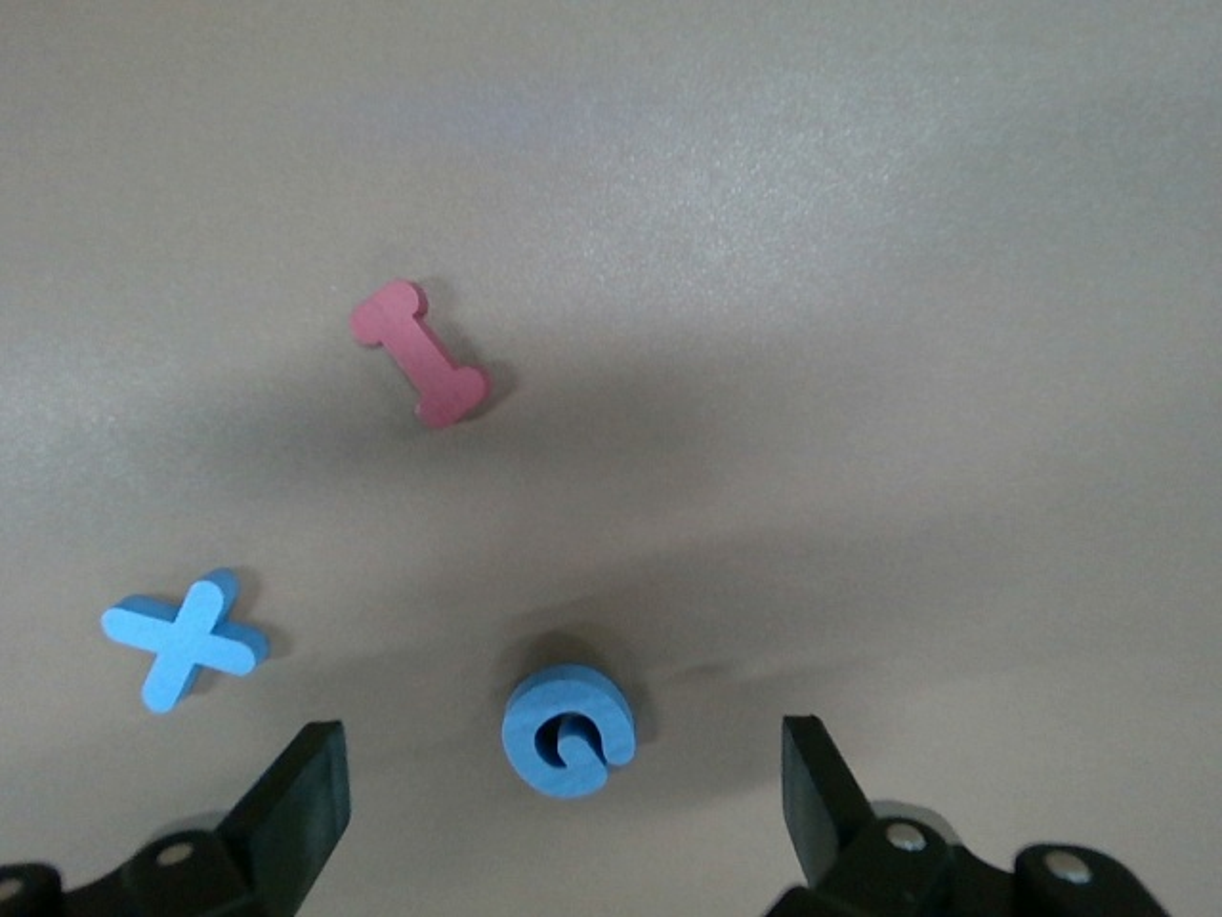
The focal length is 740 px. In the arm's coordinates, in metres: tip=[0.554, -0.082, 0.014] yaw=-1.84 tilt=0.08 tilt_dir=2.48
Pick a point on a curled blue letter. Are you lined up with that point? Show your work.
Curled blue letter: pixel (564, 730)
Spot straight below the gripper: (568, 718)
Gap right in the picture ~ -0.002 m
Gap up in the picture ~ -0.005 m
Picture right, in the arm's axes = (cos(yaw), sin(yaw)) = (cos(-1.84), sin(-1.84)) = (-0.266, -0.964)
Picture up, in the arm's axes = (-sin(yaw), cos(yaw)) = (0.964, -0.266)
Move = gap right * picture right + gap up * picture up = -0.002 * (-0.266, -0.964) + (-0.005) * (0.964, -0.266) = (-0.004, 0.003) m
Target = tip + move = (0.554, -0.082) + (-0.004, 0.003) = (0.550, -0.079) m
Length of the move = sqrt((-0.004)**2 + 0.003**2) = 0.005 m
Lined up (within 0.02 m)? 0.005 < 0.02, so yes
